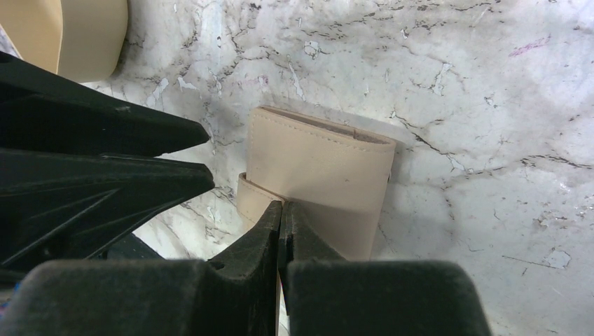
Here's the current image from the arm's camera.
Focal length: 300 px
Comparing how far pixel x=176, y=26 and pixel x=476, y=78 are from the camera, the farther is pixel x=176, y=26.
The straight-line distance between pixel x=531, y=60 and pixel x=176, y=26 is eighteen centimetres.
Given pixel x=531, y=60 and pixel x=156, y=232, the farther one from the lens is pixel x=156, y=232.
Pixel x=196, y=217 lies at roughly twenty-four centimetres from the camera.
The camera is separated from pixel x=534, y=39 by ten centimetres.
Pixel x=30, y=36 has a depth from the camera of twenty-three centimetres.
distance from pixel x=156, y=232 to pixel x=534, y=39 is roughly thirty centimetres
